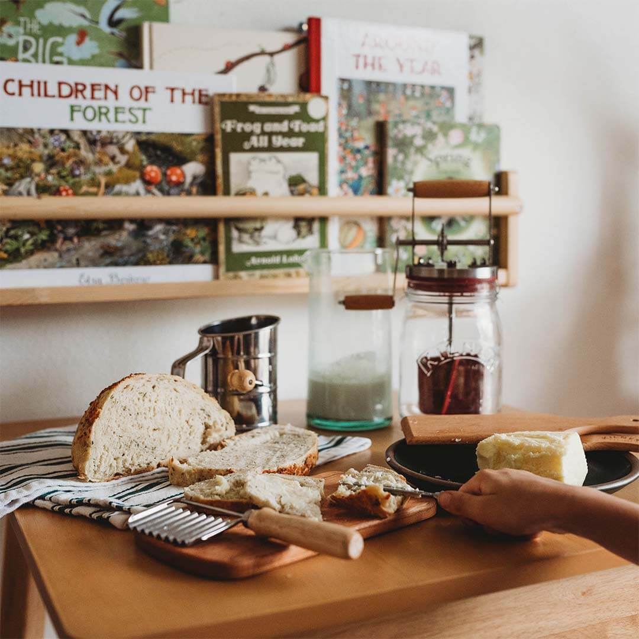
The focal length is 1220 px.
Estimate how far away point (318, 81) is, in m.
1.433
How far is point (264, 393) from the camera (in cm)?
128.7
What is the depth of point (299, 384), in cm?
152.3
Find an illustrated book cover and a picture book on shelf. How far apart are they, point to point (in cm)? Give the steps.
Illustrated book cover: pixel (381, 94), depth: about 148.2 cm
Picture book on shelf: pixel (270, 170), depth: about 141.8 cm
Gap across the image: about 16.6 cm
Depth gap = 148.2 - 141.8 = 6.4 cm
Total distance = sqrt(gap across the image^2 + depth gap^2) = sqrt(16.6^2 + 6.4^2) = 17.8 cm
